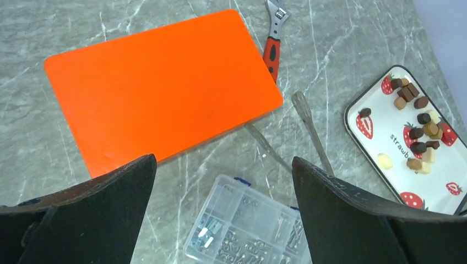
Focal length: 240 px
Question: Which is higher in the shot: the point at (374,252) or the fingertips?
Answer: In the shot, the fingertips appear higher than the point at (374,252).

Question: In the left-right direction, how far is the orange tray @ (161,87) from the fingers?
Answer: The TCP must translate sideways to align with the orange tray, by 0.105 m to the left.

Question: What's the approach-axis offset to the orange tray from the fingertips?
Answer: Depth-wise, along the approach, the orange tray lies in front of the fingers by 0.201 m.

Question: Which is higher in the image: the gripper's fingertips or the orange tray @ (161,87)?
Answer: In the image, the orange tray @ (161,87) appears higher than the gripper's fingertips.

